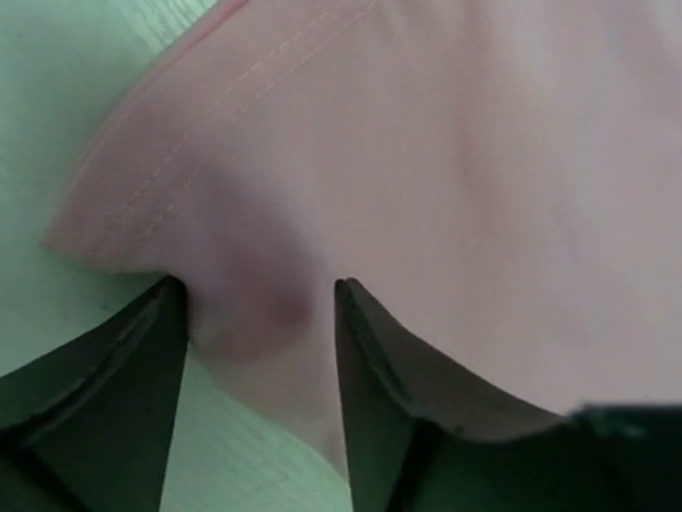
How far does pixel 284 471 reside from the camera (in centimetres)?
18.2

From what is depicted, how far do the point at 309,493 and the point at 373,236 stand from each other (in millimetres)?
81

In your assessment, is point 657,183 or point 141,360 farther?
point 657,183

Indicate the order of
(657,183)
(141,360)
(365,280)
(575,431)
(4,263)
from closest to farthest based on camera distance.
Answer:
(575,431) → (141,360) → (4,263) → (365,280) → (657,183)

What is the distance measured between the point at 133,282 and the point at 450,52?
9.4cm

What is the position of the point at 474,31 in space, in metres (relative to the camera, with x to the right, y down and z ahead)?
(0.032, -0.055, 0.153)

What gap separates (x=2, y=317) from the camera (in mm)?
136

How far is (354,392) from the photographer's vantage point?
0.099m

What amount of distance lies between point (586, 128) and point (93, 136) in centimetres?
13.2

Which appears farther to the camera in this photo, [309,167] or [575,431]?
[309,167]

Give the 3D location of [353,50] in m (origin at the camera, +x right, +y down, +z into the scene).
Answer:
(0.003, -0.047, 0.142)

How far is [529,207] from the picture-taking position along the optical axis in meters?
0.181

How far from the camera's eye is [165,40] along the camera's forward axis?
12.9cm

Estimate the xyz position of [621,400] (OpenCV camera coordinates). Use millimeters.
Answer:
(95, 49, 226)

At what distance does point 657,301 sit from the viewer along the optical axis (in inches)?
8.48

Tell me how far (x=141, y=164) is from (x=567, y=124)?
115 mm

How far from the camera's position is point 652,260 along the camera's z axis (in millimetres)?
208

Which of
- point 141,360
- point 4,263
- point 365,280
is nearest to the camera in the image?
point 141,360

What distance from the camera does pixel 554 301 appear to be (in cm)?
19.8

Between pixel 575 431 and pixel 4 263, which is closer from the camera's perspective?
pixel 575 431

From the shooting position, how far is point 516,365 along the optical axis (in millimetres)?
201
